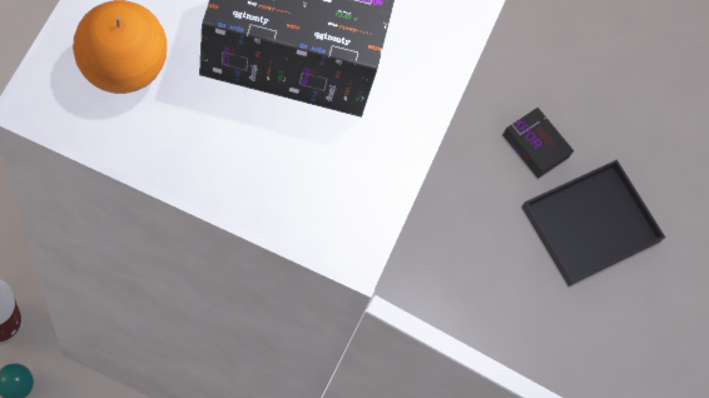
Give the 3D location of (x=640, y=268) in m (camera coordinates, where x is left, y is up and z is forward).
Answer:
(-0.353, -0.086, 1.591)

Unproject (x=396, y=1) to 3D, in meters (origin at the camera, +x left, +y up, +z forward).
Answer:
(-0.031, 0.146, 0.941)

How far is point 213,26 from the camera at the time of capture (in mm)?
829

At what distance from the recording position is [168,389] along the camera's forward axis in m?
1.37

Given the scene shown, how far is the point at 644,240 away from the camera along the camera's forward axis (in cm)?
160.2

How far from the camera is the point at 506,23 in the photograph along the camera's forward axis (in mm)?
1696

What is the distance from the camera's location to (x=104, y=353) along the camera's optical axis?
135.0 cm

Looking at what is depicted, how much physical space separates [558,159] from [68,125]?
0.86 meters

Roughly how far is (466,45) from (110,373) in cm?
68.2

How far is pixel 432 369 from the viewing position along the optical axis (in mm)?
883

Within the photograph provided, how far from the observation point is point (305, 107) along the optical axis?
90.0 centimetres

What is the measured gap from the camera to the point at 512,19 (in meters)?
1.70

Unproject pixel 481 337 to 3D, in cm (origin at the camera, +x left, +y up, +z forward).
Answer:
(-15.2, -16.6, 153.0)

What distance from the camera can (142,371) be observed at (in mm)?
1347
